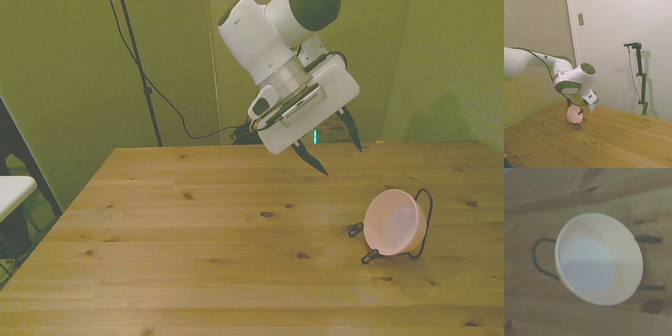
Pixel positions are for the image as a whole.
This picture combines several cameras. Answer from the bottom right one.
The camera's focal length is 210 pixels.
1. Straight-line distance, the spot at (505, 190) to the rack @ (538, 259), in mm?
It's about 290 mm.
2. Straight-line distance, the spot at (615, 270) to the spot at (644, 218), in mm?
It's about 94 mm.
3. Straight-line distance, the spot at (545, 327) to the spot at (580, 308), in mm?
It's about 79 mm.
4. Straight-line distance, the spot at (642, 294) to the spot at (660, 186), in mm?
It's about 168 mm.
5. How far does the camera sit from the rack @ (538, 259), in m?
It's 0.444 m away.
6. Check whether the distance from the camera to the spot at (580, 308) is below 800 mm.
yep
